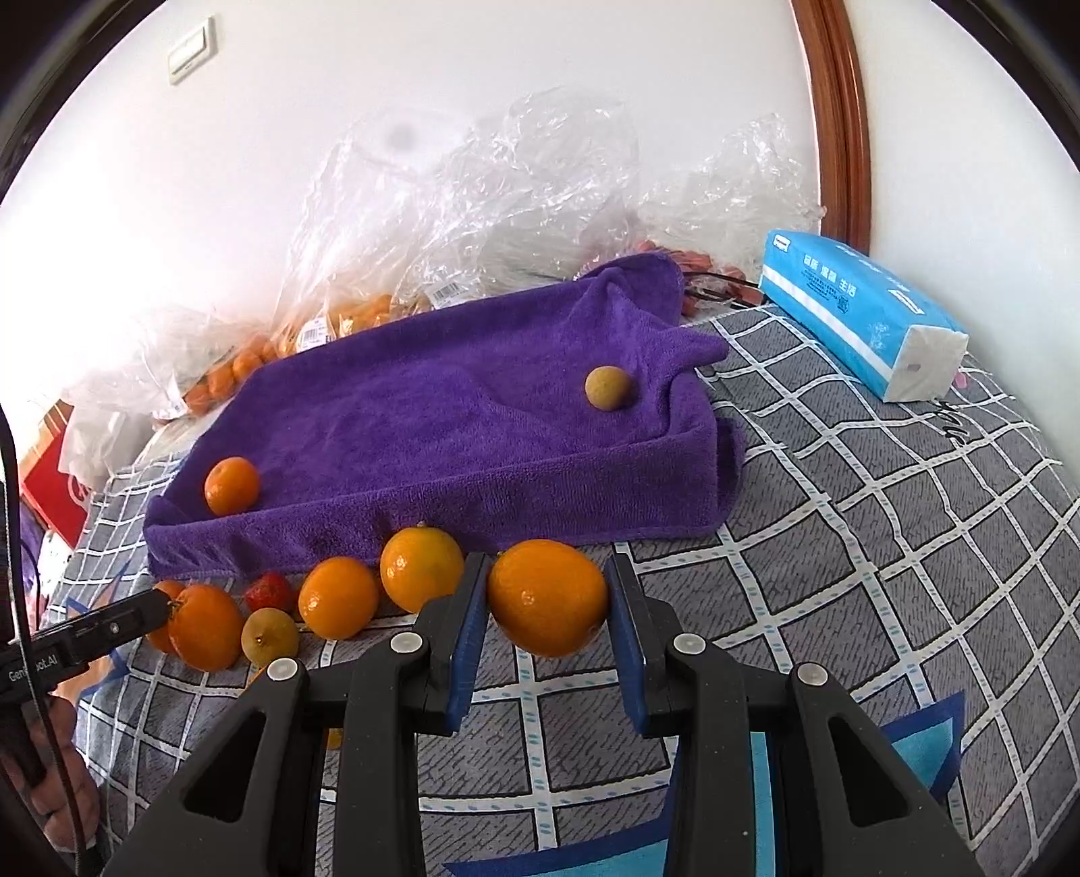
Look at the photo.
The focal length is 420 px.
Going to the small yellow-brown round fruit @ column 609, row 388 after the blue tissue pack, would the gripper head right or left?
Left.
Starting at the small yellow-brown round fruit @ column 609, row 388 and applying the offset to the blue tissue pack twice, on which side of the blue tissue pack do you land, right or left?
Right.
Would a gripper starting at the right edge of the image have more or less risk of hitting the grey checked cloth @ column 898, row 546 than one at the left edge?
More.
